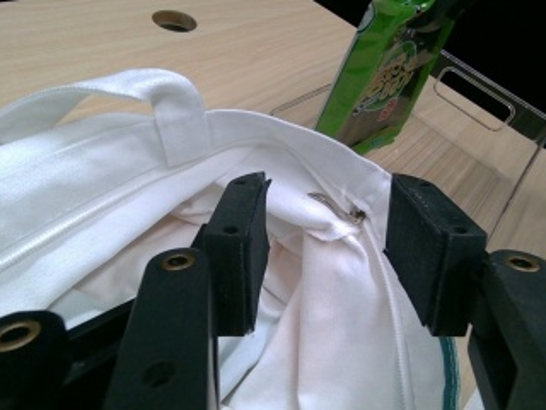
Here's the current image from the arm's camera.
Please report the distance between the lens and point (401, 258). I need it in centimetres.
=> 9.9
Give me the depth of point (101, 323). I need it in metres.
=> 0.072
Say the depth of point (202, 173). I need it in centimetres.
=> 20.7
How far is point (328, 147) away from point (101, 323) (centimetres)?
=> 14.4
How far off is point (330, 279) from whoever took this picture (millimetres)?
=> 198
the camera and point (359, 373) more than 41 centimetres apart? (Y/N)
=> N
